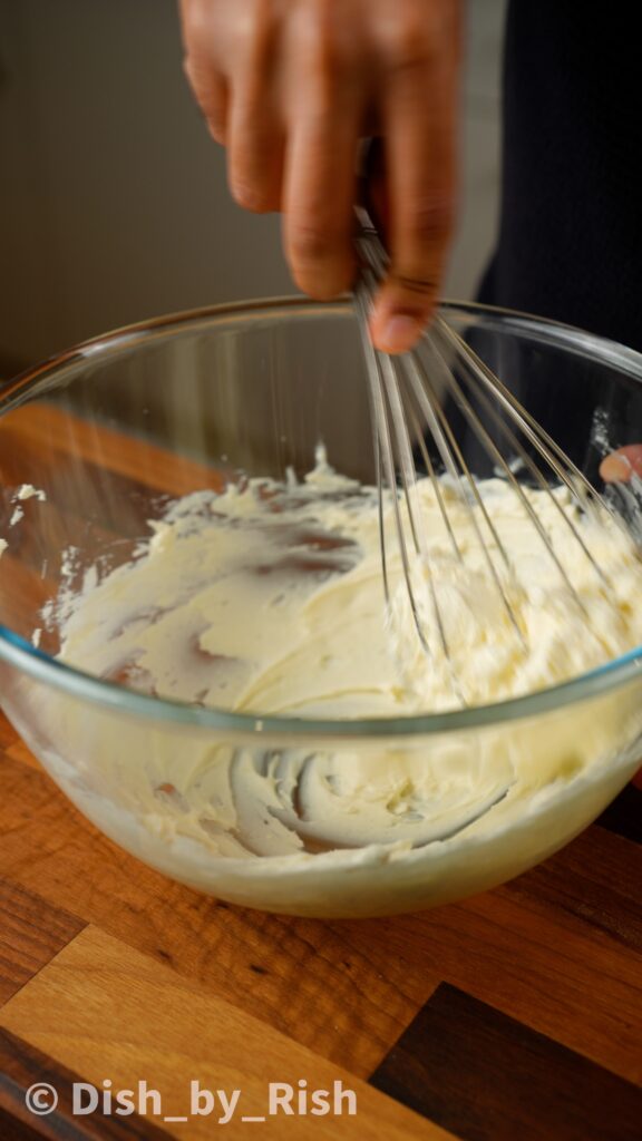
**Question:** Looking at this photo, what's the depth of the whisk @ <427, 420>? I need it in cm. Format: JSON
**Answer:** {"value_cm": 54.6}

